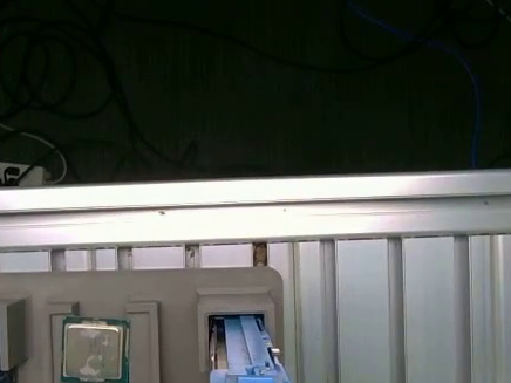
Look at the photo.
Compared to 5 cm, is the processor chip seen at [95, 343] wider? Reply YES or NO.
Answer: NO
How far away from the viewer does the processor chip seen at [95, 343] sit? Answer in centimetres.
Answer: 25.4
